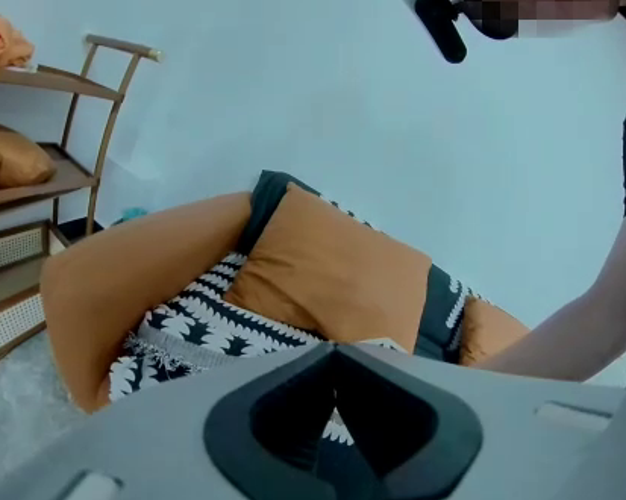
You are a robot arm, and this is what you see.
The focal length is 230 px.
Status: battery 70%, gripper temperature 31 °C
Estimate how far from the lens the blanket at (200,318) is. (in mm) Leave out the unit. 427
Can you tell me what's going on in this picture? A gripper camera looks toward an orange-brown sofa with cushions and a patterned throw, with a shelf on the left and a person's arm on the right.
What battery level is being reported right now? The battery is reported at 70%.
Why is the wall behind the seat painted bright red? It isn't red; it's pale blue.
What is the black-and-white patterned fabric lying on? The patterned fabric is draped on the orange-brown sofa.
